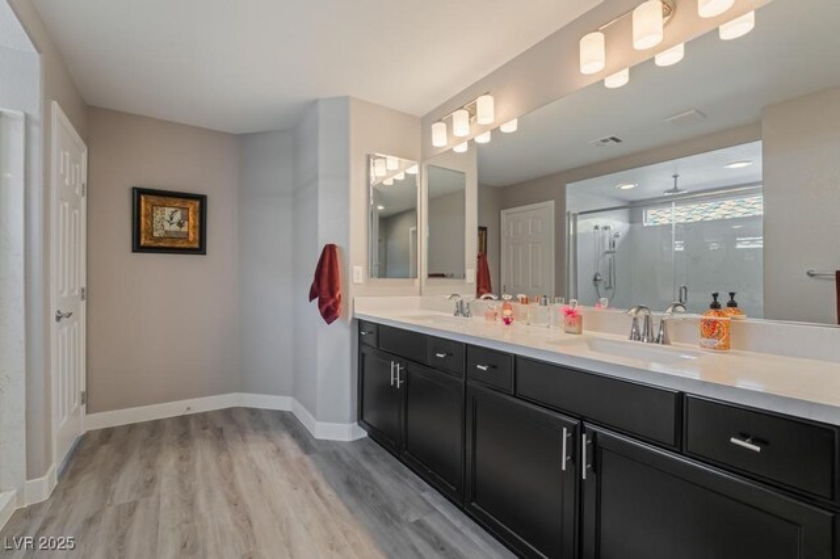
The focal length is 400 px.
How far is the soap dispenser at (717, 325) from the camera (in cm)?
146.9
